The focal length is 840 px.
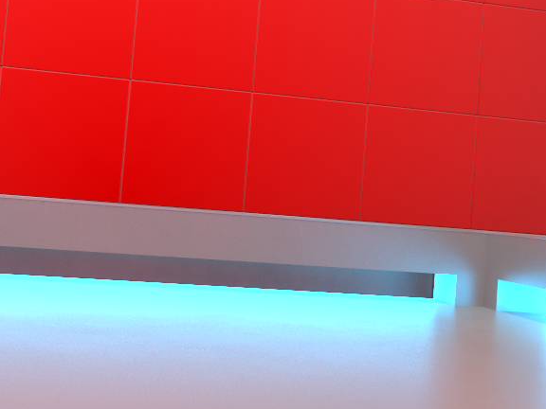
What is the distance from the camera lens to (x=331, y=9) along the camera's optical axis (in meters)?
3.53

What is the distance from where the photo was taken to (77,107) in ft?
11.0

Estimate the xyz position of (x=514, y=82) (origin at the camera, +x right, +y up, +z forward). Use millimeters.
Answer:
(1069, 539, 3683)

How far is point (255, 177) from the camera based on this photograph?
3474 millimetres

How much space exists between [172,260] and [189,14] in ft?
3.74

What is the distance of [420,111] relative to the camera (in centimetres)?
360

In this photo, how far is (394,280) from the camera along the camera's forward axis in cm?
296

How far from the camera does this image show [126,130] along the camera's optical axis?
133 inches

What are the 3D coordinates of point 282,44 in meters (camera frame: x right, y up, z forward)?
(0.04, 0.67, 3.49)

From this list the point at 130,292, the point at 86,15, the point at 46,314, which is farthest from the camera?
the point at 86,15

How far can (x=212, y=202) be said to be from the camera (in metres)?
3.44

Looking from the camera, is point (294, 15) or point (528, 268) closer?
point (528, 268)

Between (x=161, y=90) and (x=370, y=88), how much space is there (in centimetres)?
88

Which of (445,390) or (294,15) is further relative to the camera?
(294,15)

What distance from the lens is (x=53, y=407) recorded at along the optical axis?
106cm

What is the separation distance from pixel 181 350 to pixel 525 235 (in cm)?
138

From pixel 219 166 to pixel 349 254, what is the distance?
3.02 ft

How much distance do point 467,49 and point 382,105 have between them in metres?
0.47

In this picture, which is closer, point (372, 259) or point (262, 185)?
point (372, 259)

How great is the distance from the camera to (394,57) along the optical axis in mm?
3581

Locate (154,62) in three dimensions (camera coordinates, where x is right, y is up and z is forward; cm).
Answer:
(-48, 58, 339)

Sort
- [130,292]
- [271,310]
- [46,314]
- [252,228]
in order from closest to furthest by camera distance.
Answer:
1. [46,314]
2. [271,310]
3. [130,292]
4. [252,228]

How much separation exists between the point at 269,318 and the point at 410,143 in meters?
1.71
